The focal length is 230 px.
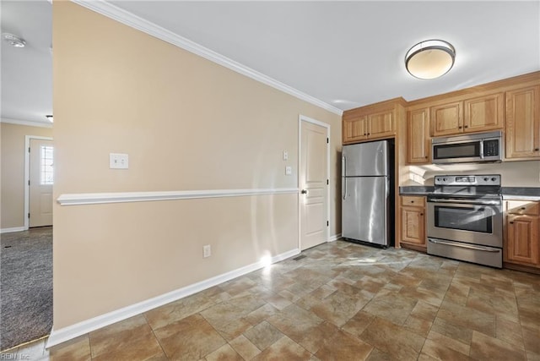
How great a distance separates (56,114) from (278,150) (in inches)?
84.7

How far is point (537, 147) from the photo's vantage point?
8.68 feet

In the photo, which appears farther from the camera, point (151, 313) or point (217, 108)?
point (217, 108)

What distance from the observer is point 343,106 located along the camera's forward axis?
3869 mm

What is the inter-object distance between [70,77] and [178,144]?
2.78 ft

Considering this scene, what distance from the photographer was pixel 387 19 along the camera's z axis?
1.84 meters

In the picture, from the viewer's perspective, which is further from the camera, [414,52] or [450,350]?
[414,52]

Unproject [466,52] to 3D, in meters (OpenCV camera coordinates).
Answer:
(1.98, -1.28, 2.27)

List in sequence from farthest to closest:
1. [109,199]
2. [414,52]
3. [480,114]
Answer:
[480,114], [414,52], [109,199]

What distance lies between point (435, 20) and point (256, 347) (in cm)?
281

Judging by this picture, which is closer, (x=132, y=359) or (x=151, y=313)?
(x=132, y=359)

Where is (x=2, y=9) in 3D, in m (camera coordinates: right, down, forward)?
(-2.09, -1.33, 1.76)

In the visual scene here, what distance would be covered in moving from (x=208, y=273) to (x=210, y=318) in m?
0.56

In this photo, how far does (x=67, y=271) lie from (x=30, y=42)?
89.2 inches

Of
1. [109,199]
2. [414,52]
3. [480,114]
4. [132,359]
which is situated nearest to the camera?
[132,359]

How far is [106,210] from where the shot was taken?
5.65ft

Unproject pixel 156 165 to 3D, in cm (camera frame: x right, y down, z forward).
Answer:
(-99, -13, 196)

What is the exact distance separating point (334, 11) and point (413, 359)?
2.46 metres

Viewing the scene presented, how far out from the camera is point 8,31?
202cm

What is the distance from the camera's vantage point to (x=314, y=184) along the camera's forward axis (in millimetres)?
3633

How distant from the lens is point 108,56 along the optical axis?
5.66 ft

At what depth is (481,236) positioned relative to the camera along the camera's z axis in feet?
9.29

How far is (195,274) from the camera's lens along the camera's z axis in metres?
2.20
